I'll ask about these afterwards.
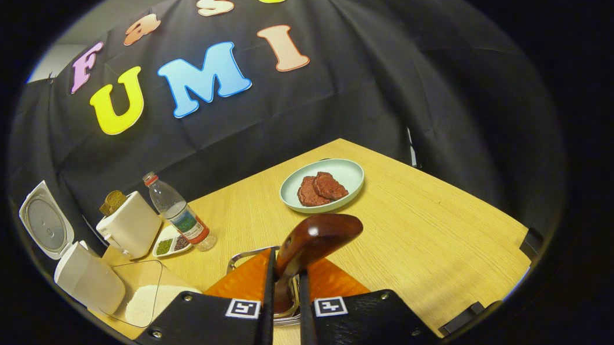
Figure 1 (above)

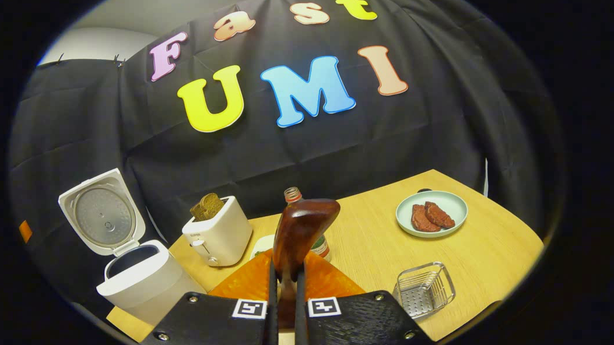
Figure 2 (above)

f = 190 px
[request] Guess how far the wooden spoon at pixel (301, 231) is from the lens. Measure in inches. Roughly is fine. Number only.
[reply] 4
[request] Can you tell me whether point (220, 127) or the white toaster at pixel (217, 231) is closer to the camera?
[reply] white toaster at pixel (217, 231)
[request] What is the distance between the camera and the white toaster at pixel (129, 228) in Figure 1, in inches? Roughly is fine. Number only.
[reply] 13
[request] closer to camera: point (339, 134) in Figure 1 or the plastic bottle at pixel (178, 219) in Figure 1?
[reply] plastic bottle at pixel (178, 219) in Figure 1
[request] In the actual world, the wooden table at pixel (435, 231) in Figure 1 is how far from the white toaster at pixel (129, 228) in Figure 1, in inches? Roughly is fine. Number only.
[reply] 27
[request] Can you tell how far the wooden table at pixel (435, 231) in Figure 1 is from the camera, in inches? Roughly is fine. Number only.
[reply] 9
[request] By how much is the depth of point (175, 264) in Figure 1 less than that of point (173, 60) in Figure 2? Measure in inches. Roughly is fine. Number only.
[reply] 13
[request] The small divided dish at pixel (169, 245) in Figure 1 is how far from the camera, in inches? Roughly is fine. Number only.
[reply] 14
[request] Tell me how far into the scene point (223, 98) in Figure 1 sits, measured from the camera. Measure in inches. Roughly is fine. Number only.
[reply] 24
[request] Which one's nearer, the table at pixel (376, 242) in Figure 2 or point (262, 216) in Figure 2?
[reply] table at pixel (376, 242) in Figure 2
